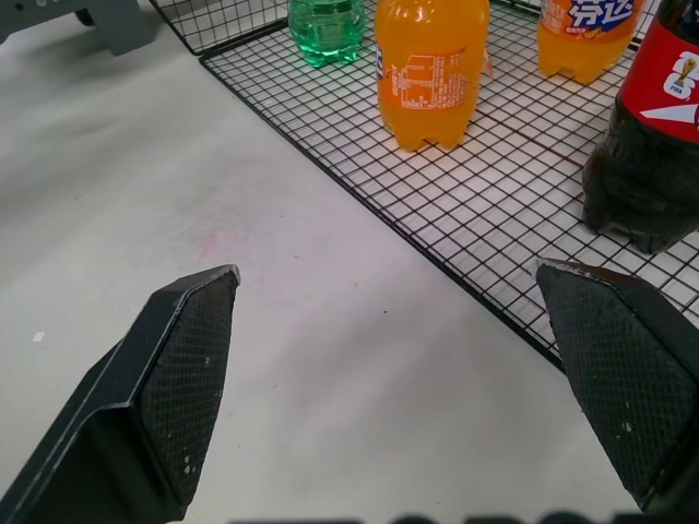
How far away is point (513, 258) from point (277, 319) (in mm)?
121

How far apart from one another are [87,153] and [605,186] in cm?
32.9

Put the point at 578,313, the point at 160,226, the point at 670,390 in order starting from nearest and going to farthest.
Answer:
1. the point at 670,390
2. the point at 578,313
3. the point at 160,226

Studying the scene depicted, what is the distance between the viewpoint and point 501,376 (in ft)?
0.581

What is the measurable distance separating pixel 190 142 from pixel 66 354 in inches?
6.54

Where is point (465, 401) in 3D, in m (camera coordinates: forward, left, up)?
(0.172, -0.049, -0.056)

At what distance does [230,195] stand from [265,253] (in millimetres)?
56

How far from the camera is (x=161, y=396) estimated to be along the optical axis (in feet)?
0.208

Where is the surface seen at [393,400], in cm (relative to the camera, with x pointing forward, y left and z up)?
(17.7, -2.0, -5.7)

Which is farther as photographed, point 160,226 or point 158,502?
point 160,226

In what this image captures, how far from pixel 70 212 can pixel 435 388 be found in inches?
9.66

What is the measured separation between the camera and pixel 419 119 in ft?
0.827

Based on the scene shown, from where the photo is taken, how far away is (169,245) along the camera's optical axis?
246 mm

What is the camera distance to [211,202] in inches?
10.42

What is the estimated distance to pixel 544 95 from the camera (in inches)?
11.88

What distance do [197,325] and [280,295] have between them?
0.139 m

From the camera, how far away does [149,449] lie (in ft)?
0.199

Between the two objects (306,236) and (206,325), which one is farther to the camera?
(306,236)

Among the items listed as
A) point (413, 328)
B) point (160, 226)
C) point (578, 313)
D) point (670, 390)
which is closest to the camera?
point (670, 390)

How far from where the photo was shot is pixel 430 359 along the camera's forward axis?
0.609ft

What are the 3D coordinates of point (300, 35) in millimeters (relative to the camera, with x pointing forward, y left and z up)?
(328, 33, 173)

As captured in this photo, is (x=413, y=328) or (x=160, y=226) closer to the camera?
(x=413, y=328)

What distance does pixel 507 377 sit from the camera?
177 millimetres
